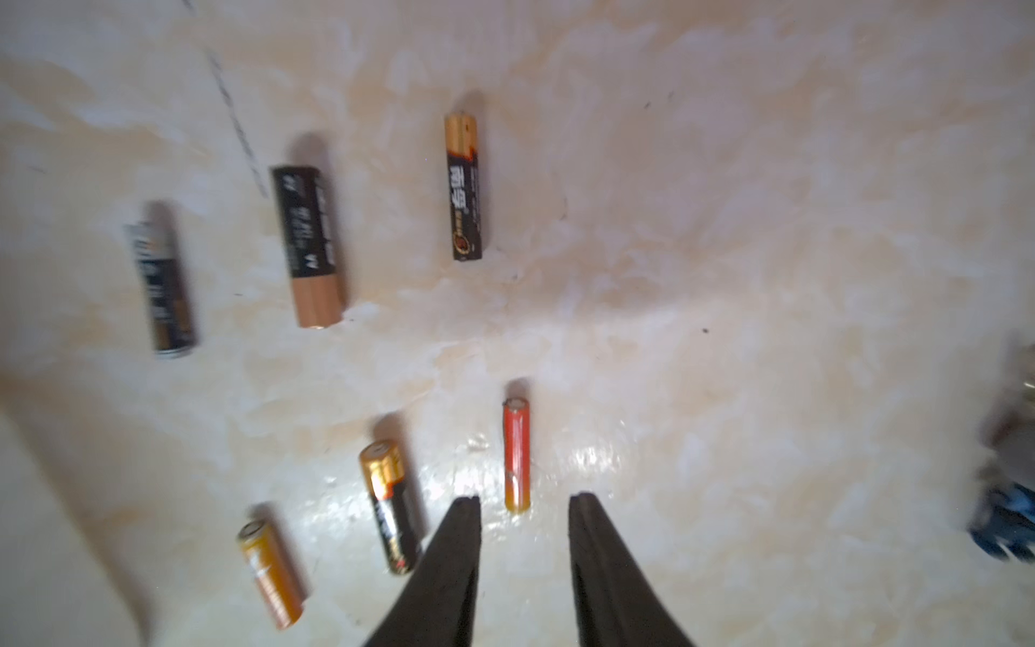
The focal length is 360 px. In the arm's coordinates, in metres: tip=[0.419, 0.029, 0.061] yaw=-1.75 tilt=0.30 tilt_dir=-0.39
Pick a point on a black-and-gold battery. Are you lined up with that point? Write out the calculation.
Black-and-gold battery: pixel (383, 456)
Spot straight below the gripper: (515, 441)
Error right in the image ~ -0.050 m
Error up in the image ~ -0.005 m
Image right, in the arm's axes = (cos(yaw), sin(yaw)) = (cos(-1.75), sin(-1.75)) = (-0.178, -0.984)
Image up, in the arm's axes = (-sin(yaw), cos(yaw)) = (0.984, -0.178)
Move = error right * image right + error up * image up = -0.050 * (-0.178, -0.984) + (-0.005) * (0.984, -0.178) = (0.004, 0.050) m
Target = tip + move = (0.419, 0.029) + (0.004, 0.050) = (0.423, 0.079) m
Length of the move = sqrt(0.004**2 + 0.050**2) = 0.050 m
Lined up (within 0.02 m)? 0.050 >= 0.02, so no
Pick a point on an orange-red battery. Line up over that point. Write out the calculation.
Orange-red battery: pixel (515, 407)
Spot straight below the gripper: (515, 441)
Error right in the image ~ 0.000 m
Error up in the image ~ 0.012 m
Image right, in the arm's axes = (cos(yaw), sin(yaw)) = (cos(-1.75), sin(-1.75)) = (-0.178, -0.984)
Image up, in the arm's axes = (-sin(yaw), cos(yaw)) = (0.984, -0.178)
Move = error right * image right + error up * image up = 0.000 * (-0.178, -0.984) + 0.012 * (0.984, -0.178) = (0.012, -0.002) m
Target = tip + move = (0.419, 0.029) + (0.012, -0.002) = (0.431, 0.027) m
Length of the move = sqrt(0.012**2 + (-0.002)**2) = 0.012 m
Already lined up (within 0.02 m)? 0.012 < 0.02, so yes
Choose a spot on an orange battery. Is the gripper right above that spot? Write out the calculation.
Orange battery: pixel (256, 537)
Spot straight below the gripper: (515, 441)
Error right in the image ~ -0.103 m
Error up in the image ~ -0.038 m
Image right, in the arm's axes = (cos(yaw), sin(yaw)) = (cos(-1.75), sin(-1.75)) = (-0.178, -0.984)
Image up, in the arm's axes = (-sin(yaw), cos(yaw)) = (0.984, -0.178)
Move = error right * image right + error up * image up = -0.103 * (-0.178, -0.984) + (-0.038) * (0.984, -0.178) = (-0.019, 0.108) m
Target = tip + move = (0.419, 0.029) + (-0.019, 0.108) = (0.400, 0.137) m
Length of the move = sqrt((-0.019)**2 + 0.108**2) = 0.110 m
Lined up (within 0.02 m)? 0.110 >= 0.02, so no
